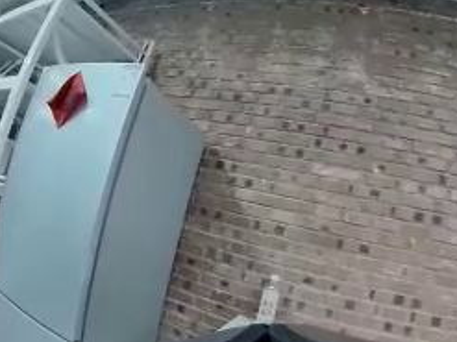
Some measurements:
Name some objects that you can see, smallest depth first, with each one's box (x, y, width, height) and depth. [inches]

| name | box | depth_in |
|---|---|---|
| red paper | [48, 72, 39, 56] | 29.5 |
| white bottle | [255, 275, 24, 49] | 40.3 |

